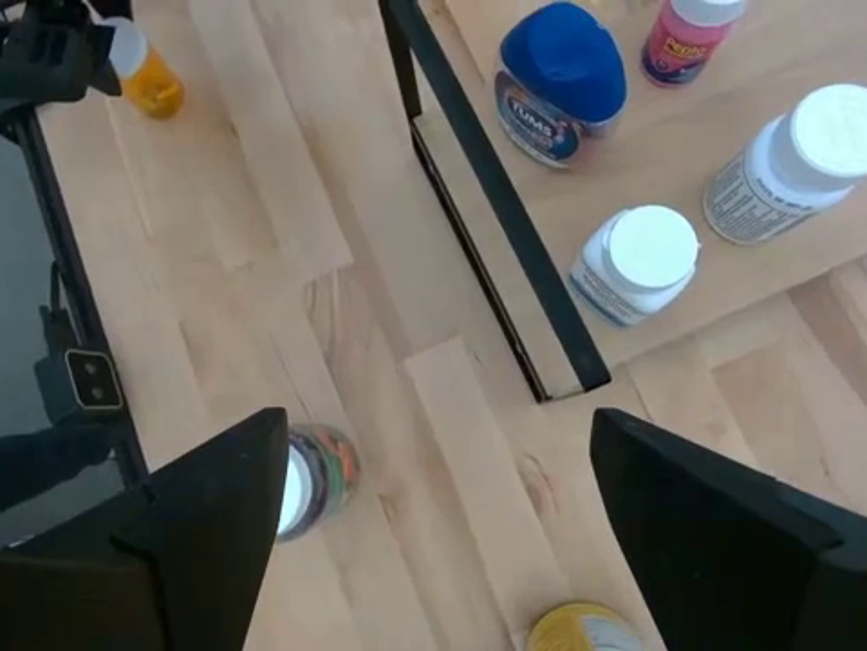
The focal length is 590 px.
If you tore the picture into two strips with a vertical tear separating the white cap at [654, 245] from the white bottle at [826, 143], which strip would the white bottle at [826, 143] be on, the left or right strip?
right
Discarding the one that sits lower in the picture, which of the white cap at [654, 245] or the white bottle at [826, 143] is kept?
the white bottle
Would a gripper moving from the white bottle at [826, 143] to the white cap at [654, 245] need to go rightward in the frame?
no
